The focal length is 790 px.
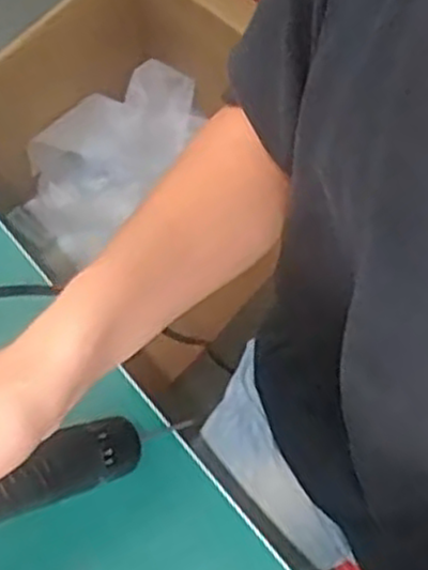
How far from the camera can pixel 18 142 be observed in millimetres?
1225

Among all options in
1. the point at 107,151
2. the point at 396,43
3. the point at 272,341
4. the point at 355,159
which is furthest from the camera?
the point at 107,151

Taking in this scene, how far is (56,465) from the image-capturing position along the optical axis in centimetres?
41.2

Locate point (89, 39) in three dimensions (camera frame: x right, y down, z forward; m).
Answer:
(-0.187, -0.370, 1.180)

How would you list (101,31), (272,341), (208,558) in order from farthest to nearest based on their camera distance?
(101,31)
(272,341)
(208,558)

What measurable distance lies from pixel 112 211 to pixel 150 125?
156 mm

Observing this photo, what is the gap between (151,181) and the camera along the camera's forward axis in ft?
4.34

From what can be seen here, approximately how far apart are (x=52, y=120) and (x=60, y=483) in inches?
36.29

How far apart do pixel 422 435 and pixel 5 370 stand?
20.4cm

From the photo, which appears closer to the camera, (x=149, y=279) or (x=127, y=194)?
(x=149, y=279)

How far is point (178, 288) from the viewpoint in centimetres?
42.5

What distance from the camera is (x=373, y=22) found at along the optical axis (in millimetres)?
302

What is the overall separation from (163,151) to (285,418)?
0.80 m

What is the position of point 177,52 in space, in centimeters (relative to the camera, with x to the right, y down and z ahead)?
(-6.0, -37.8, 127.3)

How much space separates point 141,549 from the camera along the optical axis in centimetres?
46.9

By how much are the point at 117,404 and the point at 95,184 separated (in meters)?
0.86

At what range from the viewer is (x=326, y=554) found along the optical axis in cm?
68.6

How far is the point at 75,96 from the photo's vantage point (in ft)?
4.06

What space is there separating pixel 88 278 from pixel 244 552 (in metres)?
0.19

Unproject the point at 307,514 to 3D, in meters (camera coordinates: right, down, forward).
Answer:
(0.077, 0.186, 0.659)

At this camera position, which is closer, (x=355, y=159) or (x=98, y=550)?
(x=355, y=159)

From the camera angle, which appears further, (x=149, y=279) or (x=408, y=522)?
(x=408, y=522)

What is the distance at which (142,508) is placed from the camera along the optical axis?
475mm
